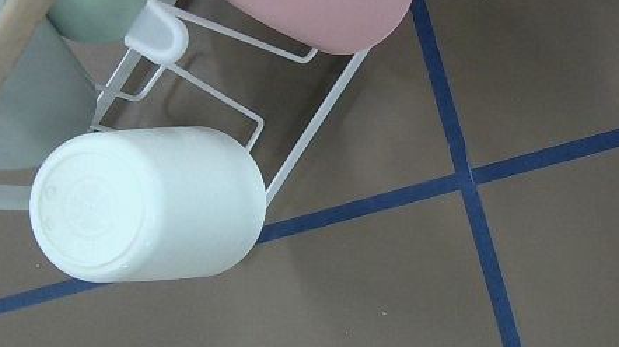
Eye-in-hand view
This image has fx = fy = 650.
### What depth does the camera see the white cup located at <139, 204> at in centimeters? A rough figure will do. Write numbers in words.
twenty-four centimetres

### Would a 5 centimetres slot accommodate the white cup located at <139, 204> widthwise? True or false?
false

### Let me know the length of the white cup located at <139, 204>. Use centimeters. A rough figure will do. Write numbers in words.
ten centimetres

